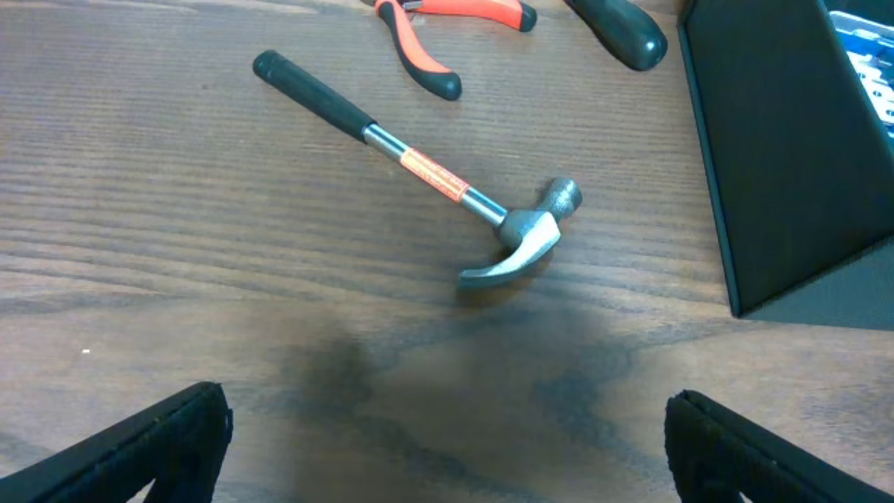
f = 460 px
Pulling the handle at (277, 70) toward the side edge of the photo it's farthest from: right or left? Answer: right
With the gripper at the image centre, which of its sides is less likely to bump the handle, right or left? Answer: right
